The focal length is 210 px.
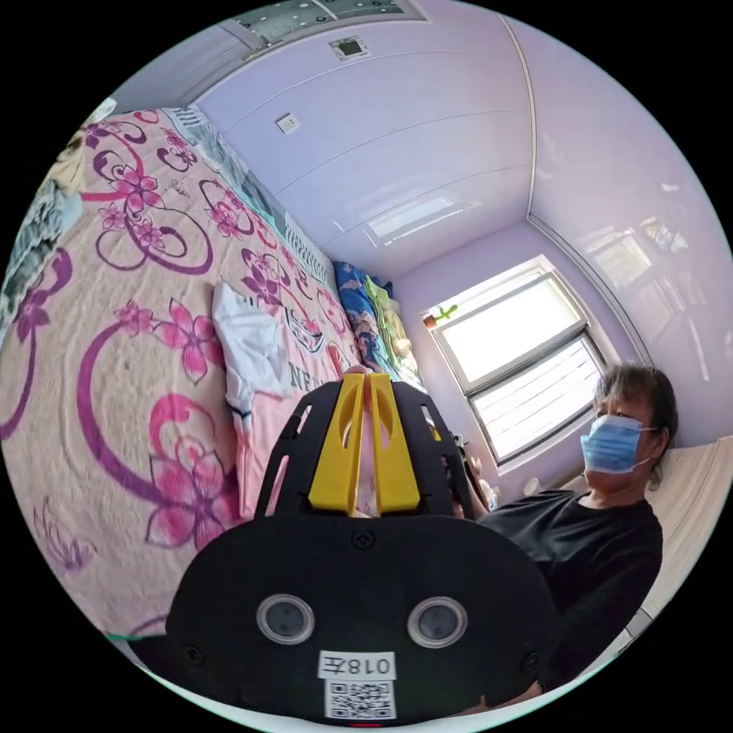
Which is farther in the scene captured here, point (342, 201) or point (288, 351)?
point (342, 201)

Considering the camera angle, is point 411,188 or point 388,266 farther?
point 388,266

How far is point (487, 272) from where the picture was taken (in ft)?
5.484

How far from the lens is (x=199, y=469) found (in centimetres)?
17.5

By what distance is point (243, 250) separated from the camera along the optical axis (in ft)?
1.495

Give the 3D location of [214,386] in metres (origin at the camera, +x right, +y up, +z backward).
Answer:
(-0.219, -0.020, -0.256)

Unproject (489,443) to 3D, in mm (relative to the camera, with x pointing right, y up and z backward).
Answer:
(980, -572, -1529)

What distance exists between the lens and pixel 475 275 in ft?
5.604

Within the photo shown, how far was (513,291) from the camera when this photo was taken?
5.222 feet

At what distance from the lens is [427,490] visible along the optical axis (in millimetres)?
63

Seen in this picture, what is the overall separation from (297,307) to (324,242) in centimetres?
106.2

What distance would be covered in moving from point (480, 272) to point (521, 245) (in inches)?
23.82

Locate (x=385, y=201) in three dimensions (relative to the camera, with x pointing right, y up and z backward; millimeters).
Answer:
(113, 1210, -1230)

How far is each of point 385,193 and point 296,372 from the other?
1.443 metres

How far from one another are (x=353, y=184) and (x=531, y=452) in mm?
2265

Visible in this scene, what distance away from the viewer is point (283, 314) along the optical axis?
1.782 feet

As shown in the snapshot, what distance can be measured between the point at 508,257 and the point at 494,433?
162.8cm

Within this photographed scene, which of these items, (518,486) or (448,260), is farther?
(448,260)

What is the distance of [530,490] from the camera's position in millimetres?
1064

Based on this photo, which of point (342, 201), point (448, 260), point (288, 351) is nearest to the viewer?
point (288, 351)

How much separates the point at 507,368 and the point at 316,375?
1559 mm

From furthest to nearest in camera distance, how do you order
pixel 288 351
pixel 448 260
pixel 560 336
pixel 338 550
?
pixel 448 260 → pixel 560 336 → pixel 288 351 → pixel 338 550

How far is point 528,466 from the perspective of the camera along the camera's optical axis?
118.8cm
